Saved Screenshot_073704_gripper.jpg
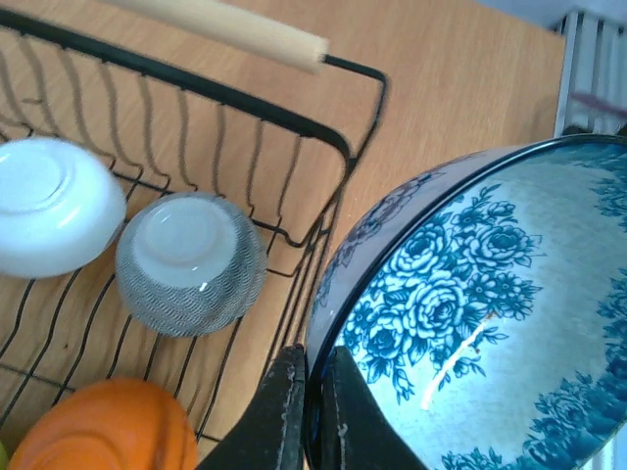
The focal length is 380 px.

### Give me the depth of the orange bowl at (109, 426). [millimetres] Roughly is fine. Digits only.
224

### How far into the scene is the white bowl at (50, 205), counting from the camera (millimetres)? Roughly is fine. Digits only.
261

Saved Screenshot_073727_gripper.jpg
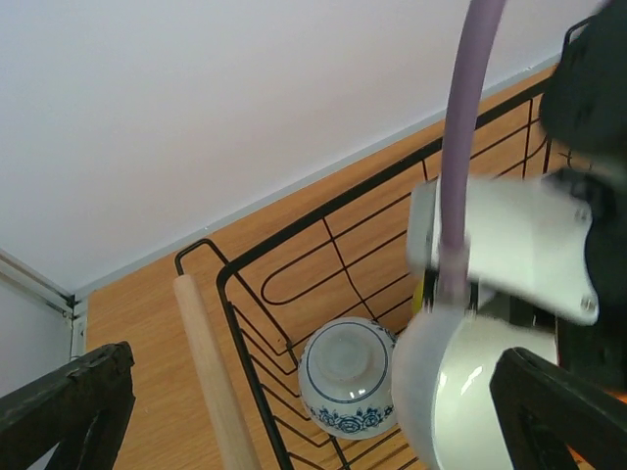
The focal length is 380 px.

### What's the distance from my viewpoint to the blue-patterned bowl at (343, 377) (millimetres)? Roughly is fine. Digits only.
336

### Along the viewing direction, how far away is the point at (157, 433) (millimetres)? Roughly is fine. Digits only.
434

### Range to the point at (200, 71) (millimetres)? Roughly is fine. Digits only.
470

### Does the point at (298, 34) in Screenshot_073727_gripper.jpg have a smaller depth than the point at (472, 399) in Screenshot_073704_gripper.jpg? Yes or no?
no

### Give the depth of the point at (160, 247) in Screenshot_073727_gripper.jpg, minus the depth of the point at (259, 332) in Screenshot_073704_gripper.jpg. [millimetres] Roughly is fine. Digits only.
313

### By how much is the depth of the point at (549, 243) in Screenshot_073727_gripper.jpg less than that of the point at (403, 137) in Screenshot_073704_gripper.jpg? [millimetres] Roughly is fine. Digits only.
255

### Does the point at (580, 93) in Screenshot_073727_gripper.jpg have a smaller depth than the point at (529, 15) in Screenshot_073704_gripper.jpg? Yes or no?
yes

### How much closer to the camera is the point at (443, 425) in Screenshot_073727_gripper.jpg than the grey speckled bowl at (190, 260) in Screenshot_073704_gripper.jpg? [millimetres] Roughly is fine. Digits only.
43

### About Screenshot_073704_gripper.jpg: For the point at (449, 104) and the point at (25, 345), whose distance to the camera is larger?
point at (449, 104)

